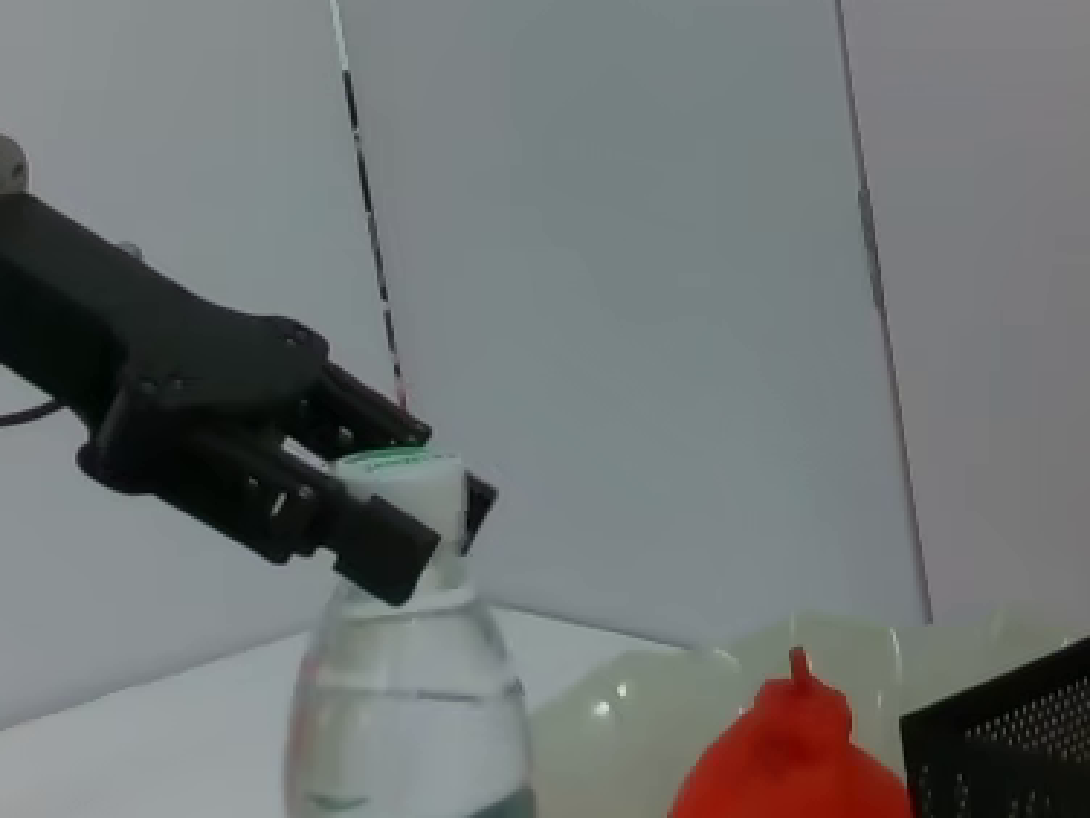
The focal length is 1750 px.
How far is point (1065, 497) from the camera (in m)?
0.645
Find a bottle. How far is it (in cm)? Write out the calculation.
Location: (410, 799)
Endpoints: (295, 716), (524, 710)
Apparent size = √((524 − 295)² + (716 − 710)²) = 229 px
Actual size ≈ 5.5 cm
Depth = focal length × actual size ÷ apparent size = 1750 × 5.5 ÷ 229 = 42.0 cm
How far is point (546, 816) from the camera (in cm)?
56.2
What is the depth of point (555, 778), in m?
0.579
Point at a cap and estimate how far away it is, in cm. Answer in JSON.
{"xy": [415, 480], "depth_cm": 42.6}
